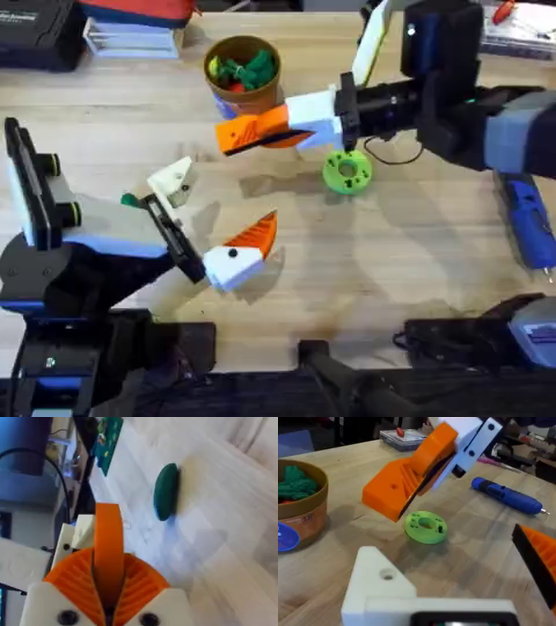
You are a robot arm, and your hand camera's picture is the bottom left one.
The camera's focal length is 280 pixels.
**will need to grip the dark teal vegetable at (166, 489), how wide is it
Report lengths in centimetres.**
4

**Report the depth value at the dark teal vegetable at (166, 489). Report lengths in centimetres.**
44

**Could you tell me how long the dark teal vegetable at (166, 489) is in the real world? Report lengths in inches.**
4

